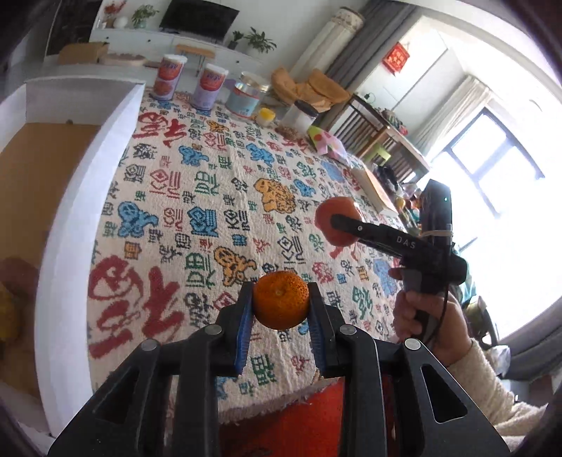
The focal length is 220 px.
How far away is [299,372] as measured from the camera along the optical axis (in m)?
0.24

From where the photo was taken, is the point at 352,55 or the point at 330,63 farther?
the point at 330,63

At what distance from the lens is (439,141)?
2.46 meters

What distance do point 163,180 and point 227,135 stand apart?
8.98 inches

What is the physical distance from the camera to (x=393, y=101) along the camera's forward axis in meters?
2.28

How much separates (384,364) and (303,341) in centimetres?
22.8

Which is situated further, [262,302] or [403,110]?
[403,110]

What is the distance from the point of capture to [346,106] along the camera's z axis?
2.17 metres

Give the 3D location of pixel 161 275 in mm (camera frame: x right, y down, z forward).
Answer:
(-137, 50, 224)

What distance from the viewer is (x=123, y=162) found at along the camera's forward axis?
273 mm

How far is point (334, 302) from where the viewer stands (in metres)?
0.34

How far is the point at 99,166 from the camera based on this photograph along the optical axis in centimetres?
17.2

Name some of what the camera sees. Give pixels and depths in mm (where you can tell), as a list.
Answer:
- tangerine (280,303): 103 mm
- white box (67,225)

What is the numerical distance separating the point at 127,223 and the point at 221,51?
2740mm

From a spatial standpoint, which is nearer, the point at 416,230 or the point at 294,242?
the point at 294,242

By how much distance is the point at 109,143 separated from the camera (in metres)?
0.18

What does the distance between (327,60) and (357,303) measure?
2.94m

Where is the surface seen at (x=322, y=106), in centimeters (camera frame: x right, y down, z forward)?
(43.7, -123.4, 183.7)
